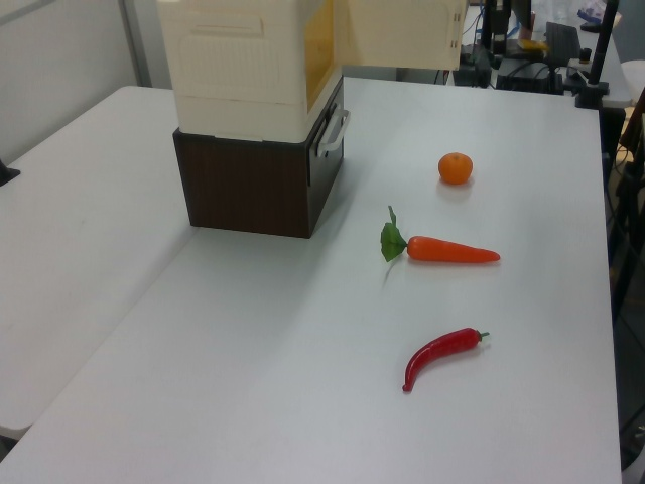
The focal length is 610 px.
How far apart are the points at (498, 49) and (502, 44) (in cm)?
1.1
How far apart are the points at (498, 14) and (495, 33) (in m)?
0.067
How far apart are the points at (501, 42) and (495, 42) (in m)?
0.013
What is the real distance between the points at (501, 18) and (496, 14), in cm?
1.5
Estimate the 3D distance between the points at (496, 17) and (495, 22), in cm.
1.3
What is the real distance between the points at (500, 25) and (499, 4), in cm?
4.7
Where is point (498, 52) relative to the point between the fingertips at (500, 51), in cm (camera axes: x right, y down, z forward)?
-0.5, 0.3, -0.5
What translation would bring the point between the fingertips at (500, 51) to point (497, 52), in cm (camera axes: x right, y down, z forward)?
-0.7, 0.3, -0.5
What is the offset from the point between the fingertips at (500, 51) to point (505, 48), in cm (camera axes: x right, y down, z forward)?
0.5, -0.2, -1.2
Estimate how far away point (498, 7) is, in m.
1.007
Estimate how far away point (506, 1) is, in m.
1.022
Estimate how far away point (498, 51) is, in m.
1.095
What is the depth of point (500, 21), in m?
1.030
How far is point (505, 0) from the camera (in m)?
1.018
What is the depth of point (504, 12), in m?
1.008
